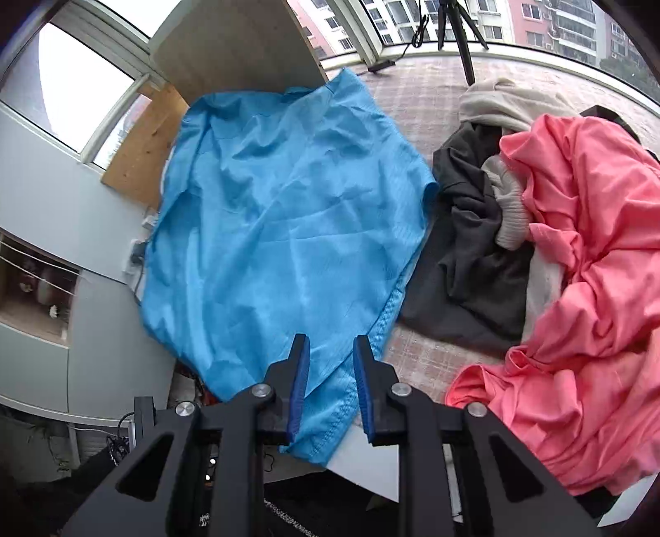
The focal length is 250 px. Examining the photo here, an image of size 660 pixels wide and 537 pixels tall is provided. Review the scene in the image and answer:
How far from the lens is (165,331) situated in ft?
1.48

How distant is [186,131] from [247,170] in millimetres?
289

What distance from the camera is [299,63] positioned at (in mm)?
395

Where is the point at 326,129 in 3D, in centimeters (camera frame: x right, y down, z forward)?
(-0.6, -23.0, 35.3)

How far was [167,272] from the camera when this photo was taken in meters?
0.49

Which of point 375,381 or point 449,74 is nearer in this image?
point 375,381

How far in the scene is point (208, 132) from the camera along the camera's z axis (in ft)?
1.64

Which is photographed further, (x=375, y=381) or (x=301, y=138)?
(x=301, y=138)

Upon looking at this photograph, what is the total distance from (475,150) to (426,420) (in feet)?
0.92

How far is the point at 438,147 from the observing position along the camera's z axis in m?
0.30

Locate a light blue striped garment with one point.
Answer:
(284, 231)

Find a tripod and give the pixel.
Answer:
(462, 29)

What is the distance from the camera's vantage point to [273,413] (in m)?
0.07

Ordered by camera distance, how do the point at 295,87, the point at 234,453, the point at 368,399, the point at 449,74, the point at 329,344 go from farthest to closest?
1. the point at 295,87
2. the point at 449,74
3. the point at 329,344
4. the point at 368,399
5. the point at 234,453

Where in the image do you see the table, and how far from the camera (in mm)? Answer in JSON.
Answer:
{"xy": [416, 103], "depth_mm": 346}

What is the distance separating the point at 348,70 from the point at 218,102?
0.32m

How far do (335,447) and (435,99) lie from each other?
1.647 ft

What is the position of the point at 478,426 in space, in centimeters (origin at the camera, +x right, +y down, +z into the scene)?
(4.3, 4.3, 5.5)

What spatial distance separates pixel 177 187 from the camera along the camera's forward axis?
48.7 centimetres

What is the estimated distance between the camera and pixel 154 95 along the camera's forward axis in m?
0.57
